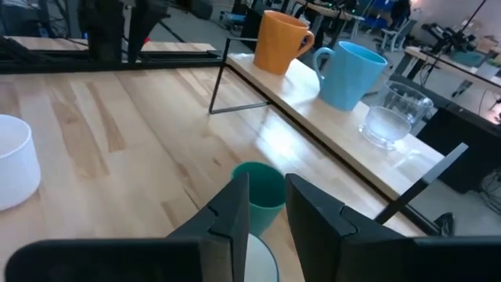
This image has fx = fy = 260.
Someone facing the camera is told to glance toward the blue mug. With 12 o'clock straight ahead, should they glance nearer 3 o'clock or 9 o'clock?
9 o'clock.
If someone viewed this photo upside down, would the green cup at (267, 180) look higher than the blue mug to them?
Yes.
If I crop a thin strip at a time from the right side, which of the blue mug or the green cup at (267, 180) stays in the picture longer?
The green cup.
